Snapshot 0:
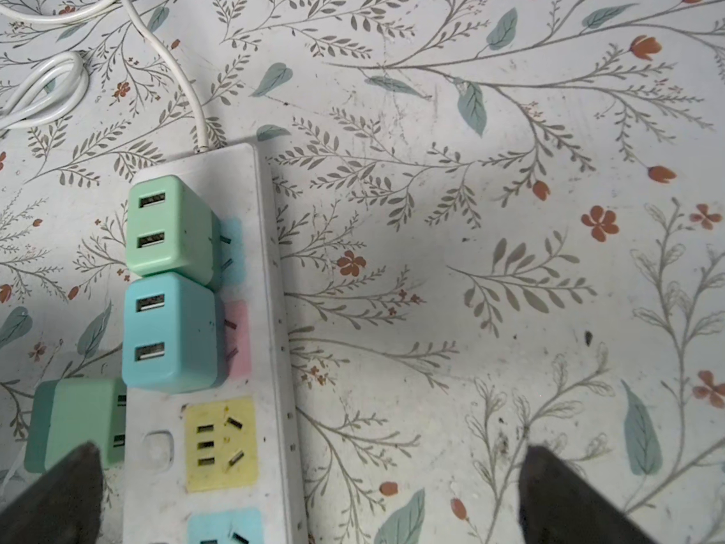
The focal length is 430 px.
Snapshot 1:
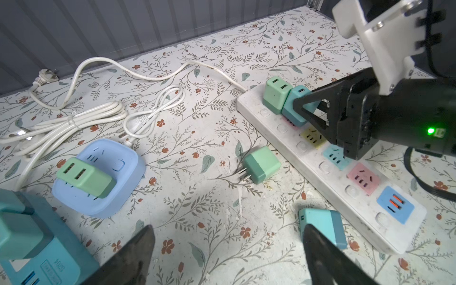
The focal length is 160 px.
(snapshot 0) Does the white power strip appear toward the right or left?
Left
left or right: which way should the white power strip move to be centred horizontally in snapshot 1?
Left
